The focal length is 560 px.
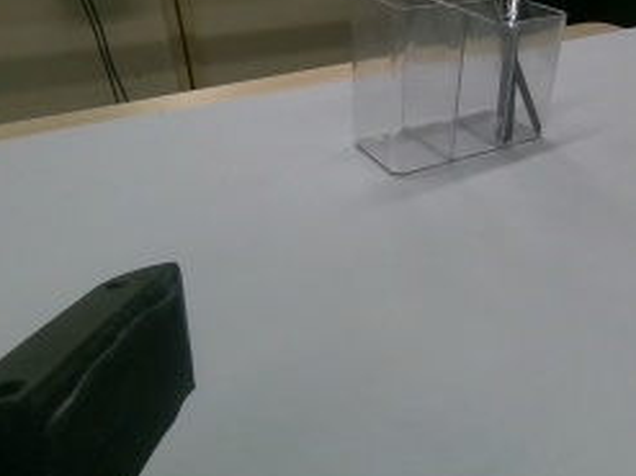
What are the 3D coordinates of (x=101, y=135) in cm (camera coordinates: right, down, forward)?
(-14.7, -7.1, 40.9)

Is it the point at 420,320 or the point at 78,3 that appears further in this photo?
the point at 78,3

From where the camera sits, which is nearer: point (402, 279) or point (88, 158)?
point (402, 279)

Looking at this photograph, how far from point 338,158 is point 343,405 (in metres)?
0.198

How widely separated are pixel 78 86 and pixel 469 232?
1.343 metres

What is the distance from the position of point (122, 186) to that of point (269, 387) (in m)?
0.187

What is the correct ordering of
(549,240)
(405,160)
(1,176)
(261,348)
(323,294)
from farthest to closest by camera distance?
(1,176), (405,160), (549,240), (323,294), (261,348)

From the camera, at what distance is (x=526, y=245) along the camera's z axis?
0.280 m

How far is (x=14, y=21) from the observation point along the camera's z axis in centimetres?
129.8

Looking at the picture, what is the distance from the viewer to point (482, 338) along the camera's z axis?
0.228 m

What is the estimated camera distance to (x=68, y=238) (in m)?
0.309

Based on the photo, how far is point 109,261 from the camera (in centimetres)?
29.0

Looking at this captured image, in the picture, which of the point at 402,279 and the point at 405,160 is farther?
the point at 405,160

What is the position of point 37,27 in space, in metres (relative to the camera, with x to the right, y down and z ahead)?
(-0.610, -0.464, 1.322)

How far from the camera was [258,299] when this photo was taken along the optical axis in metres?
0.258

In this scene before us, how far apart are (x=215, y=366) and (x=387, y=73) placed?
18.8 cm

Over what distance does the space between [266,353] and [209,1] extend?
1.439 m

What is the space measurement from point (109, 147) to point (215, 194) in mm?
102

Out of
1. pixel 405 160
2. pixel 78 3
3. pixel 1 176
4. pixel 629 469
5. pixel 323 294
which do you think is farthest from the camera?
pixel 78 3

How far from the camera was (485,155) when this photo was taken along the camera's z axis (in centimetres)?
36.4

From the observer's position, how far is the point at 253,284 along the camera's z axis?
0.878 ft

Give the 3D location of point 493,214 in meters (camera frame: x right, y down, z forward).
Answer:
(0.098, -0.013, 0.304)

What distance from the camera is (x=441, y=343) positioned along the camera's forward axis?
8.97 inches
